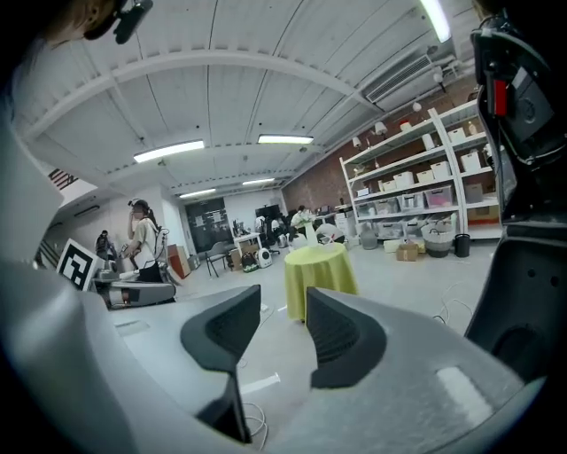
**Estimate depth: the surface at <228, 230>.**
About 4.90 meters.

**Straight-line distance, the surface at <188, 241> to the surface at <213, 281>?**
About 2.95 meters.

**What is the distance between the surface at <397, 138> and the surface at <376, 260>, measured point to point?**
About 1.98 meters.

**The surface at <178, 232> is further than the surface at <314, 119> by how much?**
About 1.50 meters.

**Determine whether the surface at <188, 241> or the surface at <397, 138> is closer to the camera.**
The surface at <397, 138>.

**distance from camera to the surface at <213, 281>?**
About 2.60 meters.

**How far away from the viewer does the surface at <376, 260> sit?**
About 1.82 meters.

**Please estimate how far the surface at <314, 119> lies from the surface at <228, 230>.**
About 4.50 meters.

